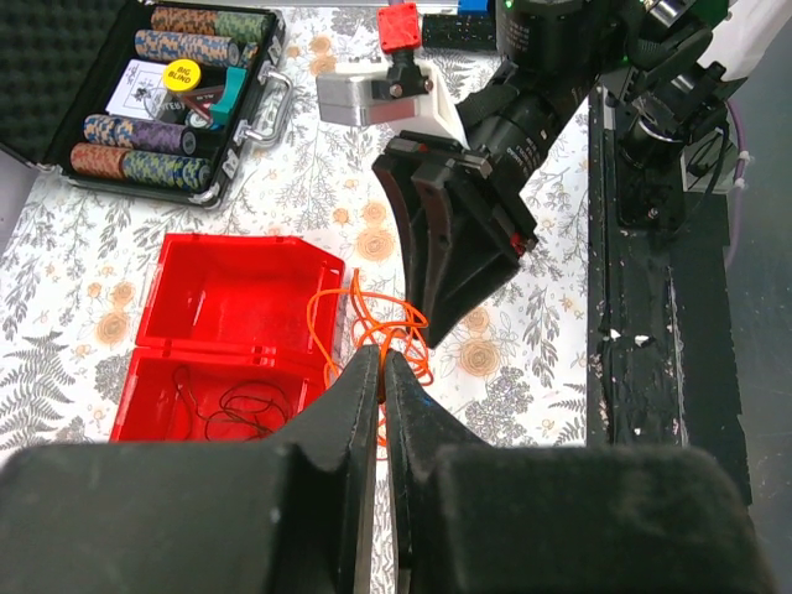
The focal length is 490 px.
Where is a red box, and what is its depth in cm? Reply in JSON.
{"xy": [254, 306], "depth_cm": 54.0}
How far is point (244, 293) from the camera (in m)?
0.547
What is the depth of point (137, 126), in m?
0.588
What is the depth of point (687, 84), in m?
0.422
